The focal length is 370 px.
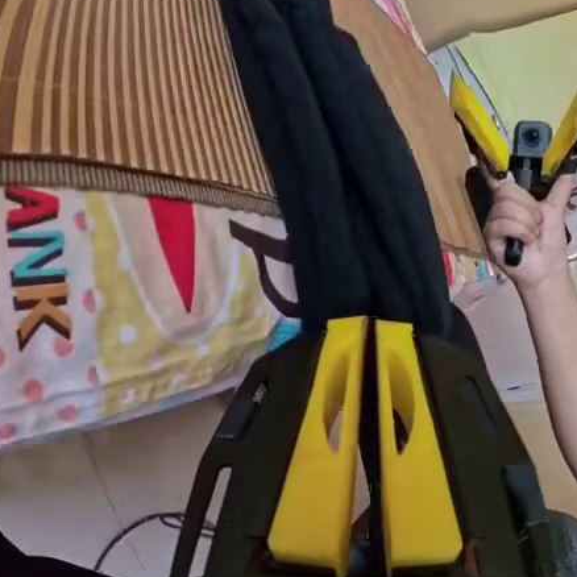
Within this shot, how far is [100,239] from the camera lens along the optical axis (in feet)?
0.616

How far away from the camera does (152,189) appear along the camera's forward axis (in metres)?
0.215

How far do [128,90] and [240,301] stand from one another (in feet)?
0.522

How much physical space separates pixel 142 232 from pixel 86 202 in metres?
0.037

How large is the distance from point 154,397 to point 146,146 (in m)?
0.152

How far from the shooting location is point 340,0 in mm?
654

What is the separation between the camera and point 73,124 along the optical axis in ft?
0.601

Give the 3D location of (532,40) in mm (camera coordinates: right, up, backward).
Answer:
(1474, 1716, -1793)

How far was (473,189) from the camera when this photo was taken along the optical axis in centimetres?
98.4

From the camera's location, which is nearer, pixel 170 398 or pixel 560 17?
pixel 170 398

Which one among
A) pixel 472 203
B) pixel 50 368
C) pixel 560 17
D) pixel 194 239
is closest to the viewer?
pixel 50 368

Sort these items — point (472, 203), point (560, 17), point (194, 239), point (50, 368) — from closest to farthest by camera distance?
point (50, 368) < point (194, 239) < point (472, 203) < point (560, 17)

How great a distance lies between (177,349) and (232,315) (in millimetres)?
45

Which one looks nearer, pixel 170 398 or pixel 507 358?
pixel 170 398

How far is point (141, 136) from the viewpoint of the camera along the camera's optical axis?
0.714 ft

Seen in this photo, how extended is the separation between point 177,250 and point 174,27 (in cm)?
19.3

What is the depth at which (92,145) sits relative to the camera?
0.624ft

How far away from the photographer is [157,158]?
0.223 m

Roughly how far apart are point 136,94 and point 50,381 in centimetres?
17.7

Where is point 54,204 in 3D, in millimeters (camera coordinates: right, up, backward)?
(-119, 43, -170)

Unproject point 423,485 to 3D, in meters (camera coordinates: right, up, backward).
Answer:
(0.026, -0.040, -0.064)

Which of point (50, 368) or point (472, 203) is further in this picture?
point (472, 203)

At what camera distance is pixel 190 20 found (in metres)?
0.275
